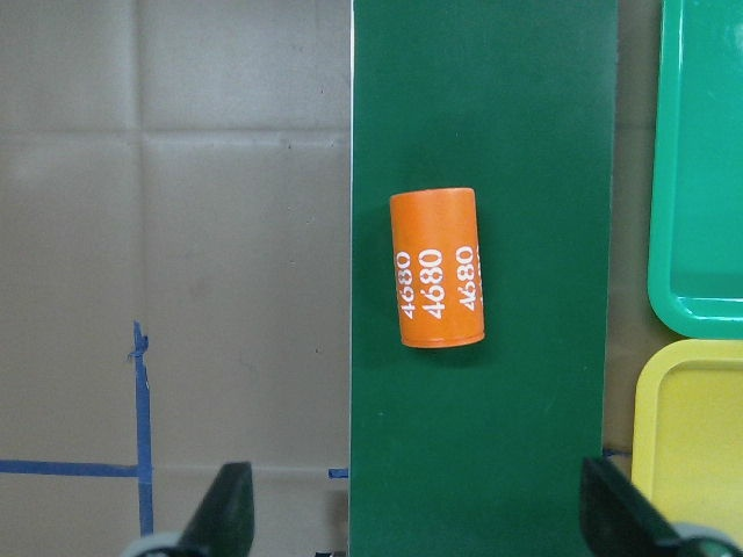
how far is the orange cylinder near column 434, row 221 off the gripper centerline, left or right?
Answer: 19 mm to the right.
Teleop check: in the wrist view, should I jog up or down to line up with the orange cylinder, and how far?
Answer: 77 mm up.
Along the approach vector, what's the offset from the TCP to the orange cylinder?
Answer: About 122 mm.
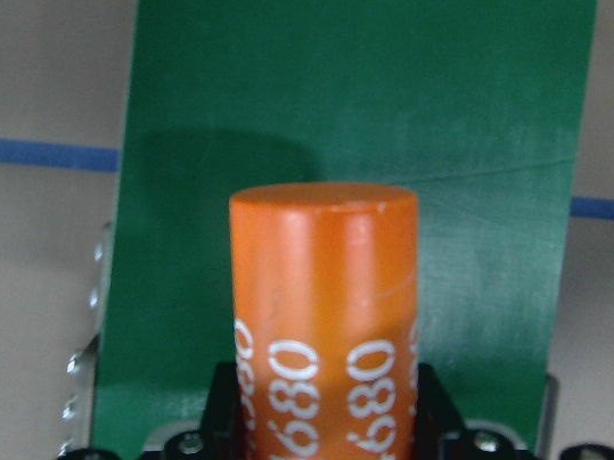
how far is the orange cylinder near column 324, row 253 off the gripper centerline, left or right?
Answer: 4 mm to the left.
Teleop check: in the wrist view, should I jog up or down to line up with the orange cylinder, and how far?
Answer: 51 mm up.
